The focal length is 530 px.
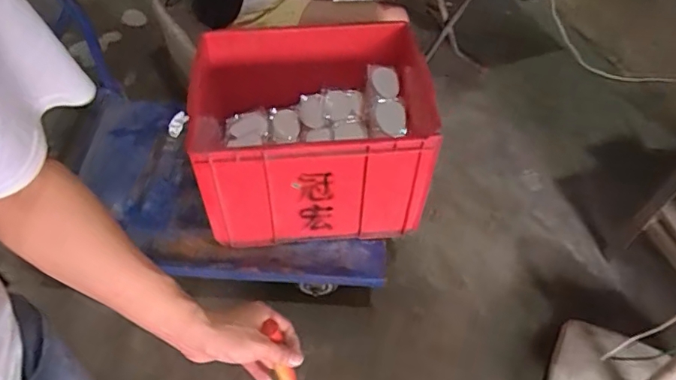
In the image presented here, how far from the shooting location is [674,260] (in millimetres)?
1364

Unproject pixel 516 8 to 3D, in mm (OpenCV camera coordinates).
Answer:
(692, -705, 2083)

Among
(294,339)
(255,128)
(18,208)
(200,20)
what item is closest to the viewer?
(18,208)

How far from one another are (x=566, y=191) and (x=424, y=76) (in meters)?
0.697

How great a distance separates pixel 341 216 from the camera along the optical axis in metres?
1.307

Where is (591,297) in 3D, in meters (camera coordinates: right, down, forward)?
(0.696, 0.296, 1.490)

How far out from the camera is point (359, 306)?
1.468 m

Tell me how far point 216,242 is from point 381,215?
423 mm

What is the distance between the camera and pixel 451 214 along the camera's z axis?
1.599 meters

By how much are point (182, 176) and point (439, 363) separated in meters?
0.889

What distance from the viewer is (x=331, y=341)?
1.429 m

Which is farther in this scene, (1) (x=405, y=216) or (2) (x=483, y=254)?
(2) (x=483, y=254)

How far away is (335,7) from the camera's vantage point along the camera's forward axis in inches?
59.90

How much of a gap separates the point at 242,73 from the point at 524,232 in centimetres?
93.9

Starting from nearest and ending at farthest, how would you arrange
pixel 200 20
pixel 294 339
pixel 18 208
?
pixel 18 208 < pixel 294 339 < pixel 200 20

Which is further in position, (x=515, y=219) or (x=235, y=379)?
(x=515, y=219)

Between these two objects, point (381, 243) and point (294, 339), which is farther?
point (381, 243)

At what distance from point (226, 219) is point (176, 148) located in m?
0.427

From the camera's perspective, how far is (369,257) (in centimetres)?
133.9

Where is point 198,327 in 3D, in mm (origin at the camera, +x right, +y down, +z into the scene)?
(-144, 142, 541)

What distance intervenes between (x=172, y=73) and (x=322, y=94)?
869 millimetres

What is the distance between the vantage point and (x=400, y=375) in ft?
4.588

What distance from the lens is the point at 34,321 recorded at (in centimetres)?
56.8
